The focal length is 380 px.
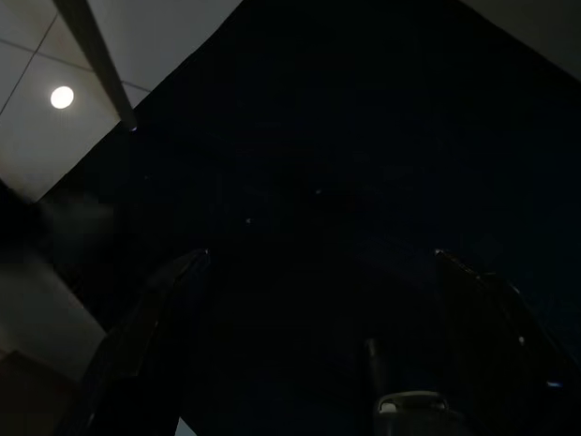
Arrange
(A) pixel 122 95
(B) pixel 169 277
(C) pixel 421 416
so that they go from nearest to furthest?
1. (B) pixel 169 277
2. (C) pixel 421 416
3. (A) pixel 122 95

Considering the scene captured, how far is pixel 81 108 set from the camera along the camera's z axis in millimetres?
819

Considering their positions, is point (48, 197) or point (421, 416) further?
point (48, 197)

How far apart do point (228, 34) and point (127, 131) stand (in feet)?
1.00

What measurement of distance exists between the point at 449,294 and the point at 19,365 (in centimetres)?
85.2

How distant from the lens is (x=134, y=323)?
0.251 ft

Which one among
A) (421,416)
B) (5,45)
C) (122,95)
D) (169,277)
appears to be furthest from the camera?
(5,45)

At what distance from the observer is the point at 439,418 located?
0.935 feet

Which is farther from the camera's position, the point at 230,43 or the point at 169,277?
the point at 230,43

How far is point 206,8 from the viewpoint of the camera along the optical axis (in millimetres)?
851

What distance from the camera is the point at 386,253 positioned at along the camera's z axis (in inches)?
27.63

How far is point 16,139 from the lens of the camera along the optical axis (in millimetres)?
815

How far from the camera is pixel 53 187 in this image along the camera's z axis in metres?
0.78

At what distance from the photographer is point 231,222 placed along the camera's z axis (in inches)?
29.13

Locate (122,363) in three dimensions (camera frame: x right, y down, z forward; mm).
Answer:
(-30, 26, 68)

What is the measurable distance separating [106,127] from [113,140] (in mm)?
36

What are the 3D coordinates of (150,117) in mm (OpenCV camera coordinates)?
(-295, -211, 799)

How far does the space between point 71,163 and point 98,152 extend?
0.204 ft

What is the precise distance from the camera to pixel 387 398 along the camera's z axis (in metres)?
0.35

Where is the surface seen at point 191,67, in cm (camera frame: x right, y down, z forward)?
(-21.4, -32.7, 82.0)

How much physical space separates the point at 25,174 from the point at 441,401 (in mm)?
870

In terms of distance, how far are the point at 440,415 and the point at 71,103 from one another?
2.942ft
